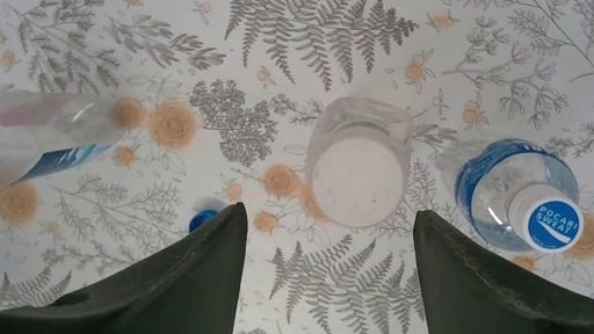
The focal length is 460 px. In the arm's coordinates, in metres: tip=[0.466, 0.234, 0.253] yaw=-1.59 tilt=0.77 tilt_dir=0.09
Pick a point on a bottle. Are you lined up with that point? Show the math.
Bottle: at (20, 135)
Going straight down, the gripper lands at: (339, 195)
Offset right in the picture ≈ -0.209 m
Offset up in the picture ≈ 0.017 m
Picture right, in the arm's axes = (cos(yaw), sin(yaw)) = (cos(-1.59), sin(-1.59)) = (-0.019, -1.000)
Picture up, in the arm's axes = (-sin(yaw), cos(yaw)) = (1.000, -0.019)
Move = offset right * picture right + offset up * picture up = -0.209 * (-0.019, -1.000) + 0.017 * (1.000, -0.019) = (0.021, 0.209) m
Target = tip + move = (0.466, 0.234) + (0.021, 0.209) = (0.487, 0.443) m
Distance to move = sqrt(0.021^2 + 0.209^2) = 0.210 m
Lined up (within 0.02 m)? 0.210 >= 0.02, so no
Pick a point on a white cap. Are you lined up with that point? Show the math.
White cap: at (545, 217)
Going straight down, the gripper lands at: (339, 195)
Offset right in the picture ≈ 0.096 m
Offset up in the picture ≈ -0.017 m
Picture right, in the arm's axes = (cos(yaw), sin(yaw)) = (cos(-1.59), sin(-1.59)) = (-0.019, -1.000)
Picture up, in the arm's axes = (-sin(yaw), cos(yaw)) = (1.000, -0.019)
Move = offset right * picture right + offset up * picture up = 0.096 * (-0.019, -1.000) + (-0.017) * (1.000, -0.019) = (-0.019, -0.096) m
Target = tip + move = (0.466, 0.234) + (-0.019, -0.096) = (0.447, 0.138) m
Distance to move = sqrt((-0.019)^2 + (-0.096)^2) = 0.098 m
Lined up (within 0.02 m)? 0.098 >= 0.02, so no
